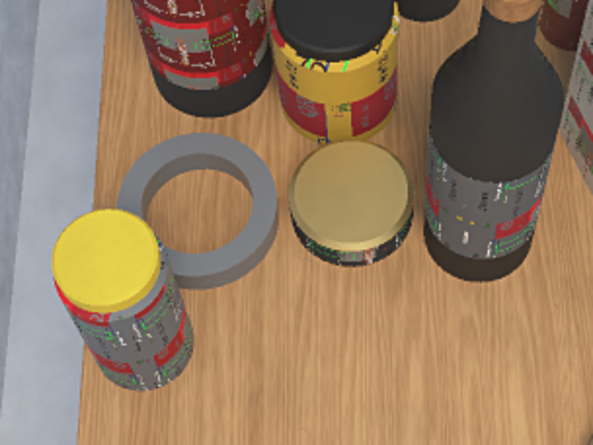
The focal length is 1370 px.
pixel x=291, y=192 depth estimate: 36.6 inches
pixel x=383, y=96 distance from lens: 36.9 inches
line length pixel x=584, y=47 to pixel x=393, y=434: 10.9 inches
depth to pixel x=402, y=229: 36.2 inches
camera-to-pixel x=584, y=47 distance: 34.0 inches
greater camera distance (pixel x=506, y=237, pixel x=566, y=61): pixel x=566, y=61
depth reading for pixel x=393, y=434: 34.9 inches
